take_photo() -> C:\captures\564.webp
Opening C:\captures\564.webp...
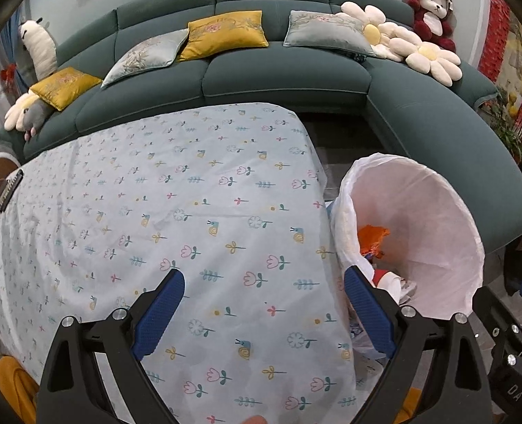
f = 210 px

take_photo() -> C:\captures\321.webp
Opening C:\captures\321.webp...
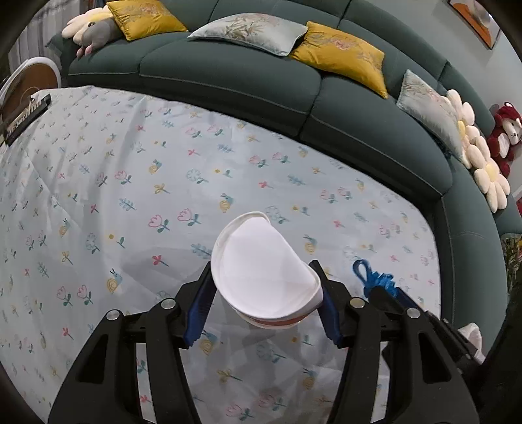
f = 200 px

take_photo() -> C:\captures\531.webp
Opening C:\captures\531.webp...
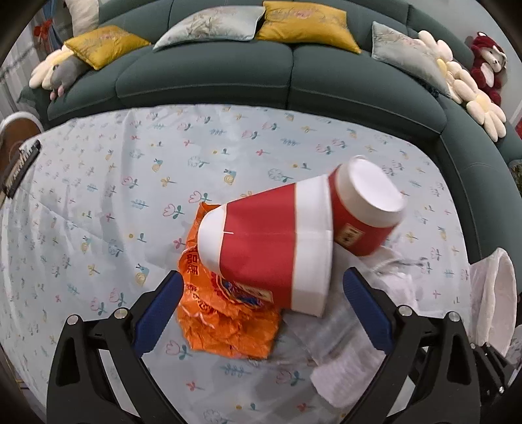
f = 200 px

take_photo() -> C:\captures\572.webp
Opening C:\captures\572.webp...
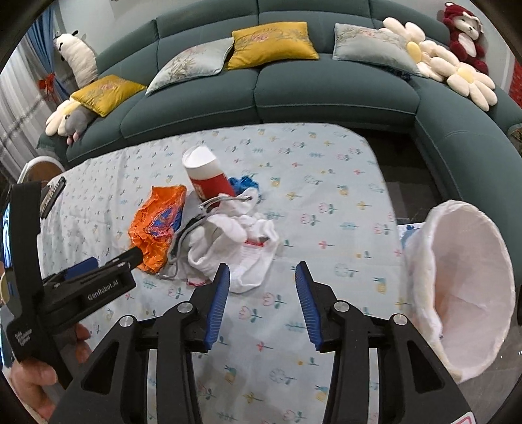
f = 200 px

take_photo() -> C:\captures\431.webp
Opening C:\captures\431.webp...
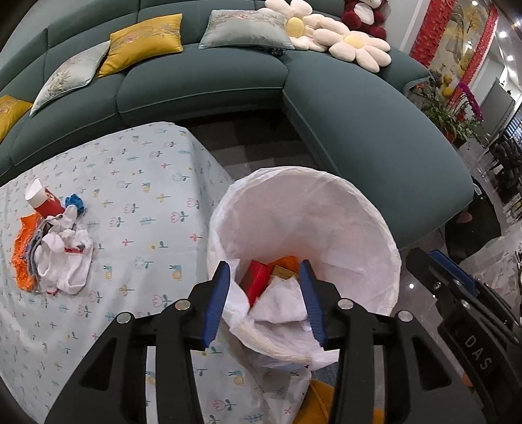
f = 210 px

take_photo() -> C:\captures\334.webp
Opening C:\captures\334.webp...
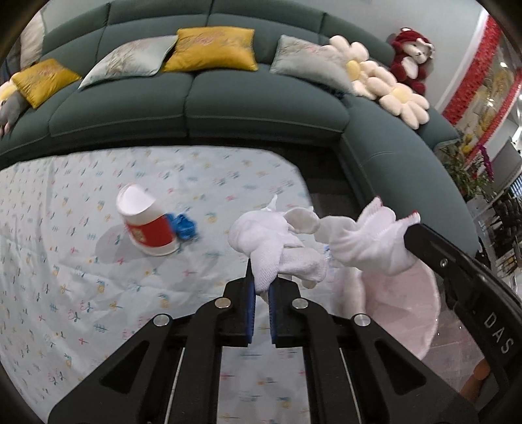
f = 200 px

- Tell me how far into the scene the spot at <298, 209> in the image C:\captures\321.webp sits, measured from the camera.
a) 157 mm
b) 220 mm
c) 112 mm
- b
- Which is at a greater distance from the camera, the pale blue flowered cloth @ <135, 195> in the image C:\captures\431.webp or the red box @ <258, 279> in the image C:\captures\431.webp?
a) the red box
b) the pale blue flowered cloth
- a
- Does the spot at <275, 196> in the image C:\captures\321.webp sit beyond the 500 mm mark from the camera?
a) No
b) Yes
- a
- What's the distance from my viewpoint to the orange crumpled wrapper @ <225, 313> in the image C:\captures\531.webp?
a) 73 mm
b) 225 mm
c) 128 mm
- c
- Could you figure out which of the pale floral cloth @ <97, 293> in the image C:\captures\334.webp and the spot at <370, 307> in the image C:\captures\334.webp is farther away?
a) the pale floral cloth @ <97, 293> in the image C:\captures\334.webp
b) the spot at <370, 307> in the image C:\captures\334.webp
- b
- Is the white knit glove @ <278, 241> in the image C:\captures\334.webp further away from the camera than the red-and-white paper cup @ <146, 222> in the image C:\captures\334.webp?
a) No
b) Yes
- a
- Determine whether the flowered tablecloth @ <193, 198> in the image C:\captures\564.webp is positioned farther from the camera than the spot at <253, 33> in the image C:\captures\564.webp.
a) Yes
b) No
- b
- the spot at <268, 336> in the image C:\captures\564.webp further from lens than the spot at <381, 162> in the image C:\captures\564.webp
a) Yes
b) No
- b
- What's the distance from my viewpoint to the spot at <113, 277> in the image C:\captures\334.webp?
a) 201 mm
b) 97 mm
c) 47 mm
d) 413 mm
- a
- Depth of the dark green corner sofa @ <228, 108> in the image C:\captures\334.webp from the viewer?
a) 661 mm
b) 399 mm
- a
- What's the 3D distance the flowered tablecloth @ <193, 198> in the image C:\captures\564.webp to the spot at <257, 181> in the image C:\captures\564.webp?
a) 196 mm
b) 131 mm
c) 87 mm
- c
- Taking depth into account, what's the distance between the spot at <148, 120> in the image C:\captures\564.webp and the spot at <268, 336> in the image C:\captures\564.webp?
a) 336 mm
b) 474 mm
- b
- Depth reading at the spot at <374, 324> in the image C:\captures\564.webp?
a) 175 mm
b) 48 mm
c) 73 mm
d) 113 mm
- c
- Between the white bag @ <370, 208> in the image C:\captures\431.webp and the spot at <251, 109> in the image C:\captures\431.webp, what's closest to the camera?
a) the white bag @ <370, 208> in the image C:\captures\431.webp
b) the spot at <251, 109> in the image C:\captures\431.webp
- a
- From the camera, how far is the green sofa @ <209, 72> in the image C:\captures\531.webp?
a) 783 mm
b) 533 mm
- b
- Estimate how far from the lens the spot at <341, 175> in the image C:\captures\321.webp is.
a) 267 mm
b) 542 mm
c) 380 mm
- a
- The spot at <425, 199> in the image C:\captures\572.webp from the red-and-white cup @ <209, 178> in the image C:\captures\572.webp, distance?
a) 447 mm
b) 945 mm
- b
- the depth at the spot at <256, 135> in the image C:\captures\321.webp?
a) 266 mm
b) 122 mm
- a
